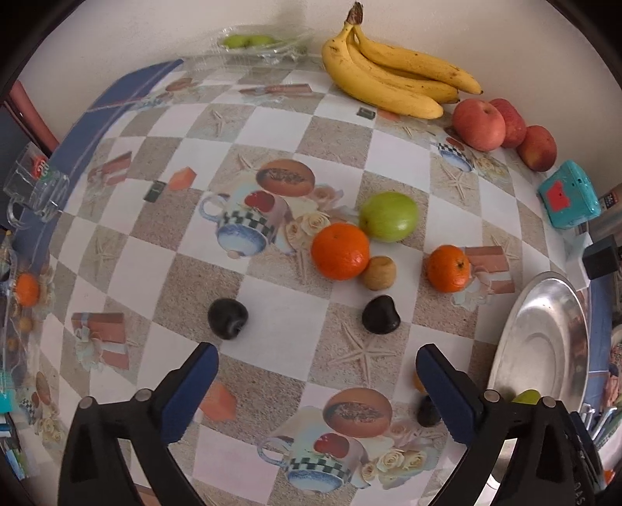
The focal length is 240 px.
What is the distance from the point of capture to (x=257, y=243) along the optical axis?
0.182m

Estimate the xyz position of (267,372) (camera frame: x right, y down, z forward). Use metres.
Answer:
(-0.034, 0.070, 0.157)

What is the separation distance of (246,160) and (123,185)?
153 millimetres

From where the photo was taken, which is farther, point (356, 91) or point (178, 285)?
point (356, 91)

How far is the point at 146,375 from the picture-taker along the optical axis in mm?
148

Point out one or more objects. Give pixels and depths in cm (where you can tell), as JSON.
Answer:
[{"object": "clear plastic tray", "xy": [264, 43]}, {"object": "small tan round fruit", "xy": [380, 273], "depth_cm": 15.8}, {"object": "large glossy mandarin", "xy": [340, 251], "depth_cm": 15.1}, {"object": "smaller mandarin", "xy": [448, 269], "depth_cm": 15.5}, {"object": "small dark fruit", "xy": [427, 413], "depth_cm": 14.0}, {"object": "turquoise house-shaped plastic box", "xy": [568, 201]}]

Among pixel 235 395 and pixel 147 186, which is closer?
pixel 235 395

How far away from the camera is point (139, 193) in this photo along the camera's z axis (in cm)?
19.0

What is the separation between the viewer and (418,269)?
183 mm

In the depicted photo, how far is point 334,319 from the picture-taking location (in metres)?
0.170

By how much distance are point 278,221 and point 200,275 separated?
76 mm

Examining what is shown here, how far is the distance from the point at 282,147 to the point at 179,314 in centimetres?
17.6

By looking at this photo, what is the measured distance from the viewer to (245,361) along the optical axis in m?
0.159

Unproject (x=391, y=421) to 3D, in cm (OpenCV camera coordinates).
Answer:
(5.8, 11.2, 15.1)

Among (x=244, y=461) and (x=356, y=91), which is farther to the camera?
(x=356, y=91)

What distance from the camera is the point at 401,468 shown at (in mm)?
138

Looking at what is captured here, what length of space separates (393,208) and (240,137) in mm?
169

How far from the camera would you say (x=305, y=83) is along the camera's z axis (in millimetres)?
244
